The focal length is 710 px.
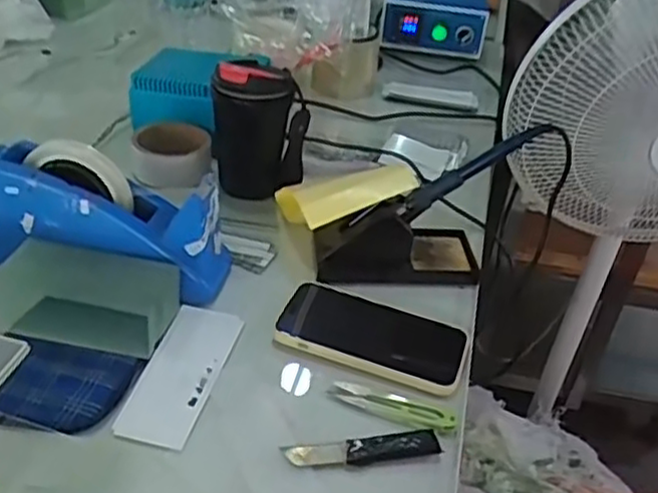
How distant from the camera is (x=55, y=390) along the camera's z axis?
0.541 meters

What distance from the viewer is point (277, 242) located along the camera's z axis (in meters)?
0.718

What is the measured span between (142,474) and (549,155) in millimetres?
596

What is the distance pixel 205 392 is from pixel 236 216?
0.262 m

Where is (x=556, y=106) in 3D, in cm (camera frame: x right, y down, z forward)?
(28.4, -17.5, 88.9)

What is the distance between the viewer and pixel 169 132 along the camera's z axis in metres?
0.818

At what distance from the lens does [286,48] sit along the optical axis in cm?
96.1

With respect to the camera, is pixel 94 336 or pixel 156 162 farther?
pixel 156 162

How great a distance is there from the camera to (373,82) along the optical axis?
1037mm

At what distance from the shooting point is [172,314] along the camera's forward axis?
60.2 cm

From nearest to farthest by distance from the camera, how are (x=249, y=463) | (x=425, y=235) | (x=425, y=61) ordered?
(x=249, y=463) < (x=425, y=235) < (x=425, y=61)

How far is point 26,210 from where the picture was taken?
61.9 cm

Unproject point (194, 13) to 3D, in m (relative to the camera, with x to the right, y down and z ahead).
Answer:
(-0.170, -0.294, 0.905)

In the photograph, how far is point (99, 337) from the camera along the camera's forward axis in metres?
0.582

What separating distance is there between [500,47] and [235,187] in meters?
0.601

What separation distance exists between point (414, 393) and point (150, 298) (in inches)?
8.97

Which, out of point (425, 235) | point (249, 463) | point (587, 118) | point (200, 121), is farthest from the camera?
point (587, 118)

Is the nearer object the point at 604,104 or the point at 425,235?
the point at 425,235

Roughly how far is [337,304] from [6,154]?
0.316 metres

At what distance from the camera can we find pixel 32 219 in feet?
2.036

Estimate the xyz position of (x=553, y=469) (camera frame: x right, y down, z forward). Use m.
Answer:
(0.330, 0.329, 1.046)

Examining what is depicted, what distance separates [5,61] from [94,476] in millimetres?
762

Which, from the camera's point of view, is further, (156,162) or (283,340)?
(156,162)
